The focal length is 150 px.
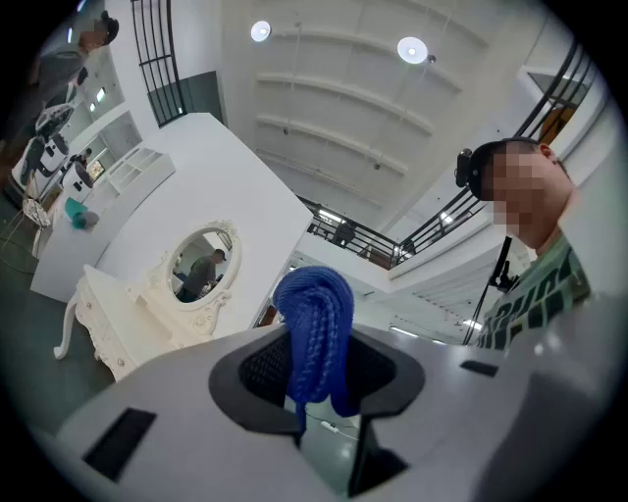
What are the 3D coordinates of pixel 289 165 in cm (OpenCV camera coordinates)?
(-89.5, -333.9, 524.1)

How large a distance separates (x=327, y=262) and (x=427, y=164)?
380.0cm

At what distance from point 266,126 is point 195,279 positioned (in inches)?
230.26

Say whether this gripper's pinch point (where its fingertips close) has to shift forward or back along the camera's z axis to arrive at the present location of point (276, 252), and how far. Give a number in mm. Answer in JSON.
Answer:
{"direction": "forward", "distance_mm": 962}

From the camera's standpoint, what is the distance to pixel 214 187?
123.8cm

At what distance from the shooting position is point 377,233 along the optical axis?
3.431m

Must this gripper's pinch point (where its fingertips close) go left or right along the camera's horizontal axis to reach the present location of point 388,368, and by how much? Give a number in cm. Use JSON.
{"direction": "right", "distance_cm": 2.9}

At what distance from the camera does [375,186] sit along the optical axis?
4809 millimetres

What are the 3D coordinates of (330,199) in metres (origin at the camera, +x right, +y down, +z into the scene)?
(0.716, -2.168, 5.991)

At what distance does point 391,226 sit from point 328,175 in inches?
117.33

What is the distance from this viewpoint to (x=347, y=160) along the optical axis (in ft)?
14.596

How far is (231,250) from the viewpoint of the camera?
99.3cm

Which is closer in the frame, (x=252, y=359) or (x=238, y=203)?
(x=252, y=359)

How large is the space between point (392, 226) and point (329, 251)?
11.208 feet

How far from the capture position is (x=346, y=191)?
542.6 centimetres

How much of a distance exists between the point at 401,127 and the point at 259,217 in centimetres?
466.1

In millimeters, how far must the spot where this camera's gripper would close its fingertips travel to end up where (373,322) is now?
4403

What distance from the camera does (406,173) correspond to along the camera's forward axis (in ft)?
13.207

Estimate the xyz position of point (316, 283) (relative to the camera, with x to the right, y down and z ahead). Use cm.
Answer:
(0.2, 2.1, 9.5)

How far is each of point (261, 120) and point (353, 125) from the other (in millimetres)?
3146

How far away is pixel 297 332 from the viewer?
0.296 ft

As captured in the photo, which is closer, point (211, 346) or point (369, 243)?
point (211, 346)

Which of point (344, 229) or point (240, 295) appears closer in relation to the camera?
point (240, 295)

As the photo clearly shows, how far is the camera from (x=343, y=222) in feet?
11.224

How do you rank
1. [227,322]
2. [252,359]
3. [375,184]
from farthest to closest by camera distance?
[375,184] > [227,322] > [252,359]

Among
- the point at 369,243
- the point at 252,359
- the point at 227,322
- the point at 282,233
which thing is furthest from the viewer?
the point at 369,243

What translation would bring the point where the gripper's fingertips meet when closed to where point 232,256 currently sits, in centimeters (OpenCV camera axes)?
(-56.0, -1.7, 82.8)
